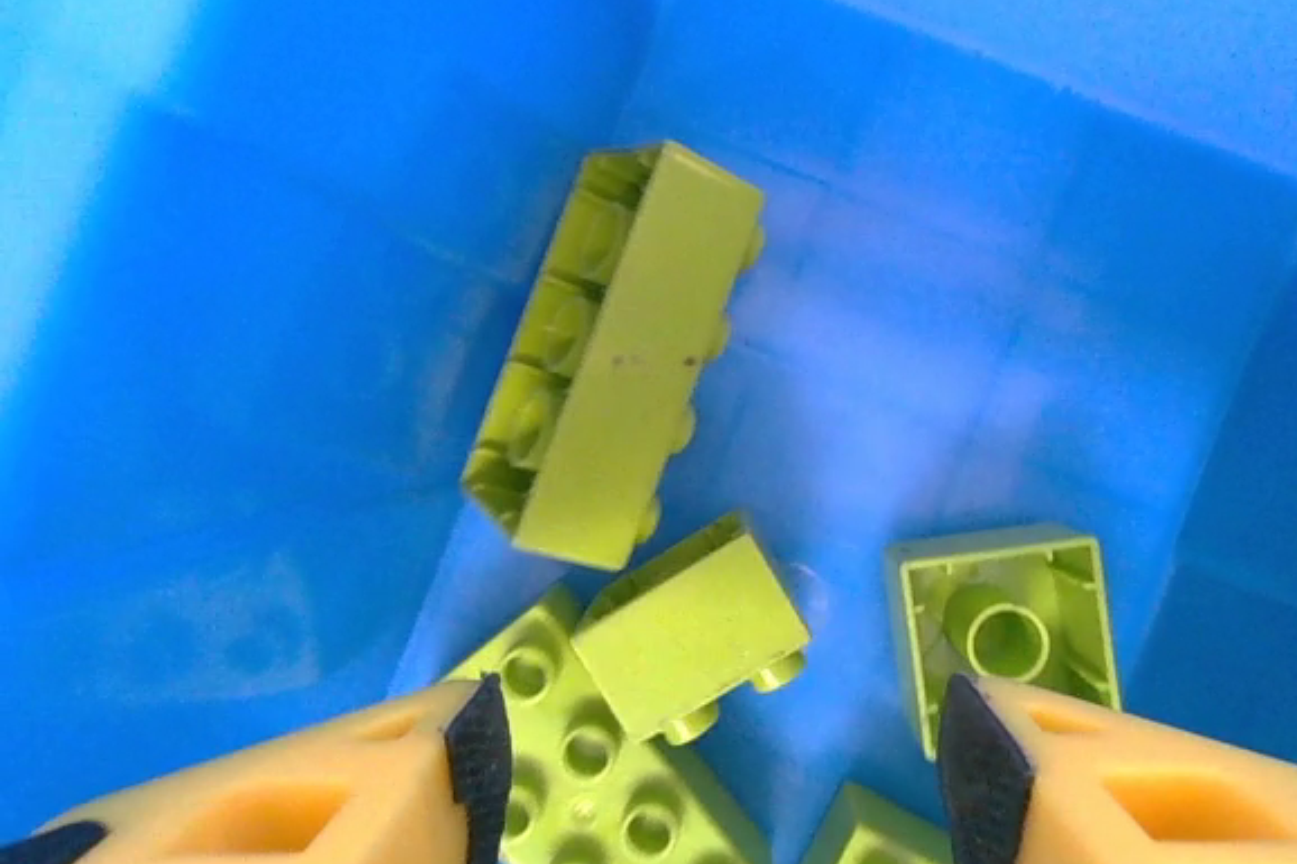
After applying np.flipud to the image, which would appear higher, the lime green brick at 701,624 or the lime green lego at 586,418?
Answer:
the lime green brick
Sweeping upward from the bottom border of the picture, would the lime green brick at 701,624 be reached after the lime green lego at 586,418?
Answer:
no
